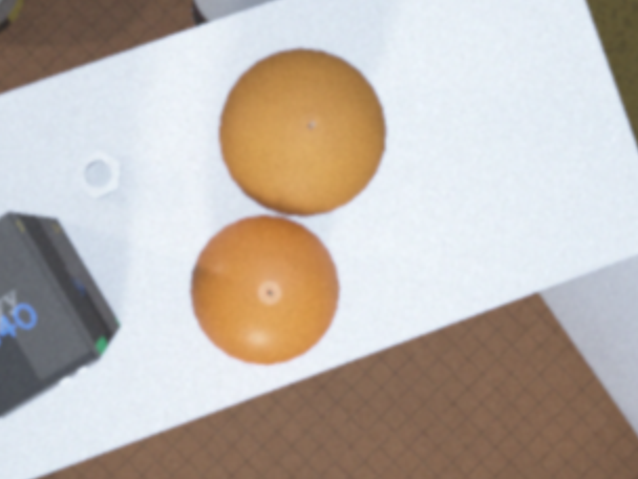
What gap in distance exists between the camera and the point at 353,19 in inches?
23.56

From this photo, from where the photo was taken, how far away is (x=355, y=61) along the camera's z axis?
0.599 metres

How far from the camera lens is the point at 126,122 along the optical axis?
0.587 metres

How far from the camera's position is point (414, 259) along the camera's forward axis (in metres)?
0.602

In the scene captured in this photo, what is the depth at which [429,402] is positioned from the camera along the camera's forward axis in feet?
2.975

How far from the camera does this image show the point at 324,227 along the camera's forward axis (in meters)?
0.597

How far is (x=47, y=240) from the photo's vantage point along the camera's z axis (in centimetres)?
48.2

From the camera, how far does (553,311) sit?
0.912 meters

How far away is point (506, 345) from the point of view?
0.913 meters
